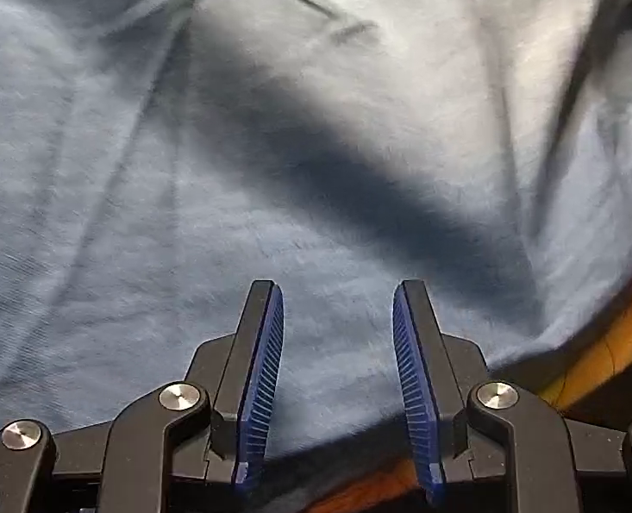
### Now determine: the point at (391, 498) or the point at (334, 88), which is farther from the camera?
point at (334, 88)

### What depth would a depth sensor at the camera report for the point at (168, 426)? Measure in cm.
7.7

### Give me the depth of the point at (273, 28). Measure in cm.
17.7

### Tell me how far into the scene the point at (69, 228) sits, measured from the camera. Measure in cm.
13.1

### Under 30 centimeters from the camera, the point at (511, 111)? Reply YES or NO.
YES

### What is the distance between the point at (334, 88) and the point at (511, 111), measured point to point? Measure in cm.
7.7

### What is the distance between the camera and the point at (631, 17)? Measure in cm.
27.7

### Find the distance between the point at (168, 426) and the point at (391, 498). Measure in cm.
9.5

